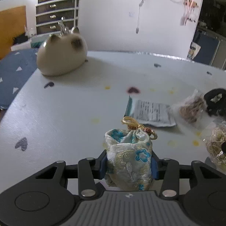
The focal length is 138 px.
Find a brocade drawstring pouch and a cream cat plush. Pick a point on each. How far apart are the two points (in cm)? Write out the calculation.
Brocade drawstring pouch: at (129, 158), depth ≈ 12.2 cm
Cream cat plush: at (61, 54), depth ≈ 30.4 cm
Difference in the image plane ≈ 27.8 cm
Depth difference = 30.4 - 12.2 = 18.2 cm
Total distance = sqrt(difference in the image plane^2 + depth difference^2) = sqrt(27.8^2 + 18.2^2) = 33.2 cm
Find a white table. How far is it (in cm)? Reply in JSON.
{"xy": [73, 106], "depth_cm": 26.5}
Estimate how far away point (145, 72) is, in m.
0.401
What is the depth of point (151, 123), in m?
0.255
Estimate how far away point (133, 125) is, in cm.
16.3
